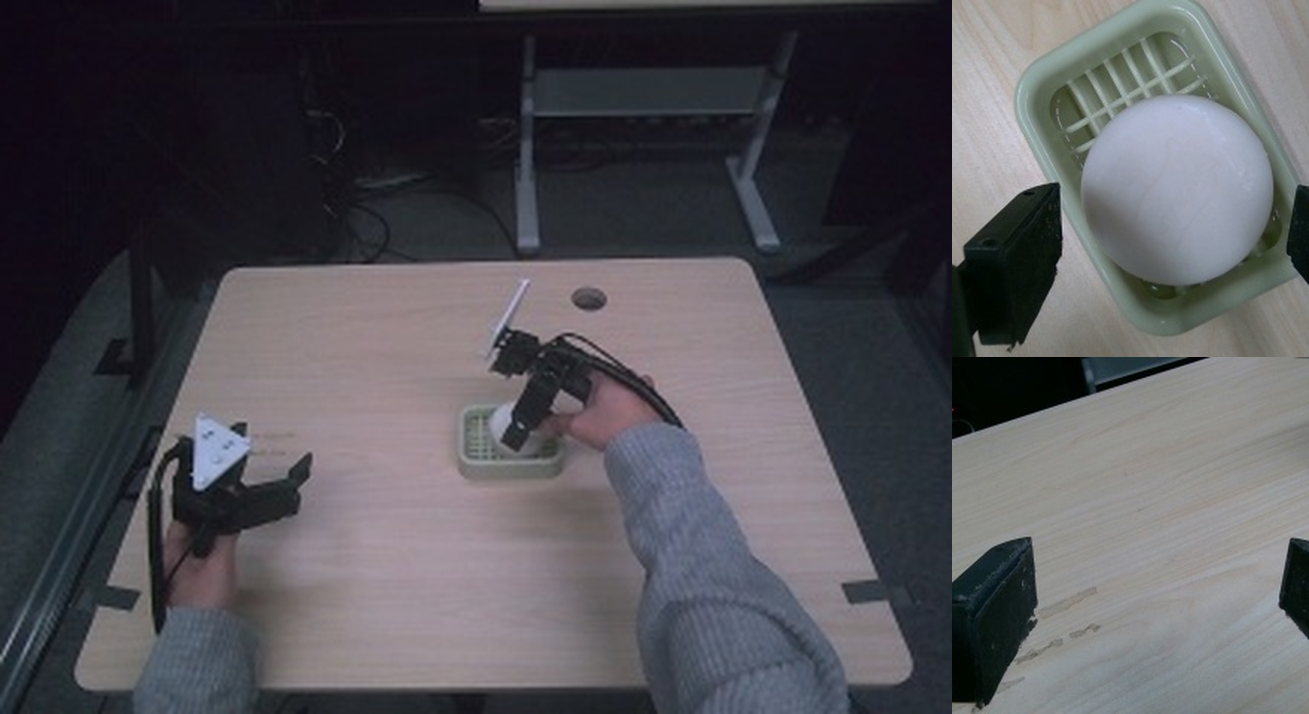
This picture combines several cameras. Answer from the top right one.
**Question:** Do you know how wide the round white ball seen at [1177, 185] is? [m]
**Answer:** 0.064 m.

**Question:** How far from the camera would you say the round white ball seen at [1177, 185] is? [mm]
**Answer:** 105 mm.

